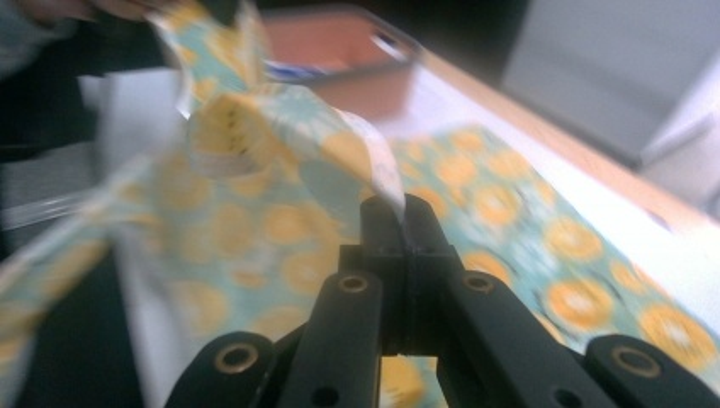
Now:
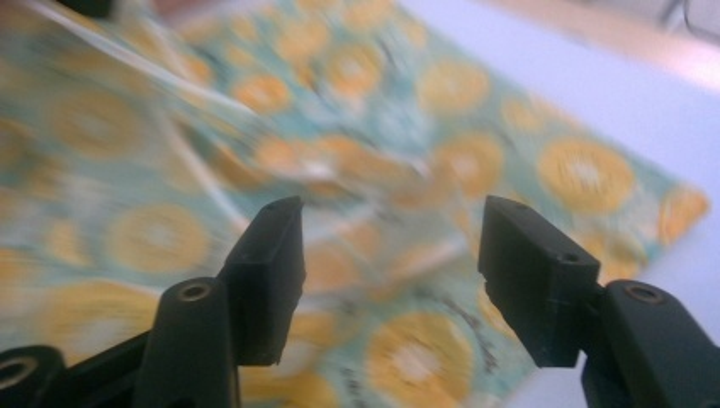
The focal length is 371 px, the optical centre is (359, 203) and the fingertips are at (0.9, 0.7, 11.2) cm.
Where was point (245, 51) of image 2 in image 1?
[412, 166]
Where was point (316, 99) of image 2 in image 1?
[467, 219]
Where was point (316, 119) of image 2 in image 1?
[469, 236]
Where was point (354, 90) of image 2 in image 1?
[495, 221]
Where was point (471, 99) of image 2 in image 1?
[587, 254]
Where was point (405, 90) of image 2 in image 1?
[535, 232]
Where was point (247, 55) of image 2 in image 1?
[414, 169]
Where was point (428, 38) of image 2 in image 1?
[555, 199]
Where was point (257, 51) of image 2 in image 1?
[421, 169]
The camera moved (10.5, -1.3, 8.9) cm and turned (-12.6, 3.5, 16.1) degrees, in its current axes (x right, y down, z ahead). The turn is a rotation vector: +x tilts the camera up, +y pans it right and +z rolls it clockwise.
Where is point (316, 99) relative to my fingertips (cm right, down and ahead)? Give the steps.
Same point in image 1: (467, 219)
Lens distortion: small
Corrected for the turn = (467, 219) rotated by (12.6, -3.5, -16.1) degrees = (434, 110)
Shift in x = 434 - 316 = 118 px
Pixels from centre = 434 - 359 = 75 px
Depth = (focal length × move right - pixels from centre × move ahead) / shift = (371 × 10.5 - 75 × 8.9) / 118 = (3895.5 - 667.5) / 118 = 3228 / 118 = 27.4 cm
Right of the camera = (x - centre x) × depth / focal length = (316 - 359) × 27.4 / 371 = -3.2 cm
Down from the camera = (y - centre y) × depth / focal length = (99 - 203) × 27.4 / 371 = -7.7 cm
From the fingertips = (right, down, depth) - fingertips = (-3.2, -7.7, 27.4) - (0.9, 0.7, 11.2) = (-4.1, -8.4, 16.2) cm
Between the fingers? no
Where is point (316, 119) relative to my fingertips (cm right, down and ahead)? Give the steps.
Same point in image 1: (469, 236)
Lens distortion: small
Corrected for the turn = (469, 236) rotated by (12.6, -3.5, -16.1) degrees = (440, 126)
Shift in x = 440 - 316 = 124 px
Pixels from centre = 440 - 359 = 81 px
Depth = (focal length × move right - pixels from centre × move ahead) / shift = (371 × 10.5 - 81 × 8.9) / 124 = (3895.5 - 720.9) / 124 = 3174.6 / 124 = 25.6 cm
Right of the camera = (x - centre x) × depth / focal length = (316 - 359) × 25.6 / 371 = -3.0 cm
Down from the camera = (y - centre y) × depth / focal length = (119 - 203) × 25.6 / 371 = -5.8 cm
From the fingertips = (right, down, depth) - fingertips = (-3.0, -5.8, 25.6) - (0.9, 0.7, 11.2) = (-3.9, -6.5, 14.4) cm
Between the fingers? no
